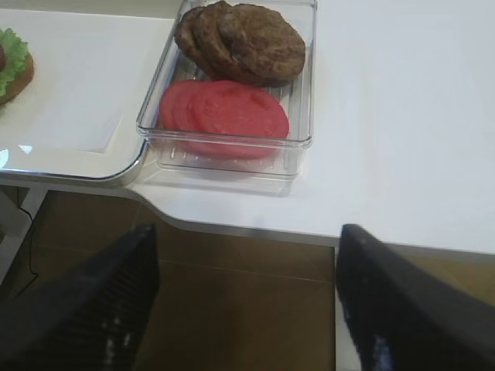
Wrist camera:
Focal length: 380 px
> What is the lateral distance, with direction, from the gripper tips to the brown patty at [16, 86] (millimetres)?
219 millimeters to the left.
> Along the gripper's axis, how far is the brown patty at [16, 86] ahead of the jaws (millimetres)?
263 millimeters.
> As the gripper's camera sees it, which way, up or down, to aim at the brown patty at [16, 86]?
Up.
